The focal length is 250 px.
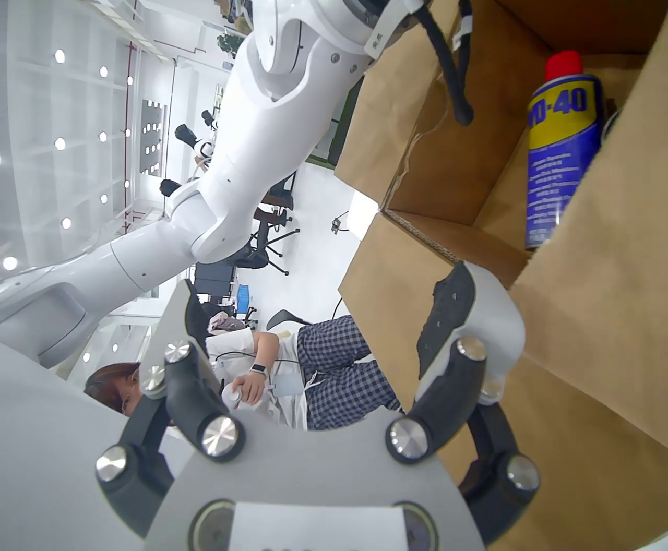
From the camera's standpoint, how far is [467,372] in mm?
68

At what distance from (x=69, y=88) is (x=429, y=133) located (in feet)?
20.272

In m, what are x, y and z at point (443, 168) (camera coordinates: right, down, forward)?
(0.142, -0.117, 0.290)

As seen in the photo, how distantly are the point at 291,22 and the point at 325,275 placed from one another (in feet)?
6.435

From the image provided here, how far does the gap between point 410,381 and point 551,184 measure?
0.214 meters

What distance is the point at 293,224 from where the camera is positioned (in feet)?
10.081

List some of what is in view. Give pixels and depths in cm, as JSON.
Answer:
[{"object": "red cap", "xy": [563, 66], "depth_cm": 19.9}]

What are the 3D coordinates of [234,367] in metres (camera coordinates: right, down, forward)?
(-0.333, 0.372, 0.911)

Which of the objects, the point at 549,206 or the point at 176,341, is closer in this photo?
the point at 176,341

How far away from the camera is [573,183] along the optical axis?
0.194 meters

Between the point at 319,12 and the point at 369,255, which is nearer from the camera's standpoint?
the point at 319,12

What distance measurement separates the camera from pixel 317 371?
0.912m

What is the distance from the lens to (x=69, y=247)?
421.4 centimetres

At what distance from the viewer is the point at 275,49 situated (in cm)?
16.8

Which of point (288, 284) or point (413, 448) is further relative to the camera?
point (288, 284)

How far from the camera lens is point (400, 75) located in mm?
268

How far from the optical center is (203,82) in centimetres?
487.1

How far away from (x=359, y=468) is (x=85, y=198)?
248.69 inches
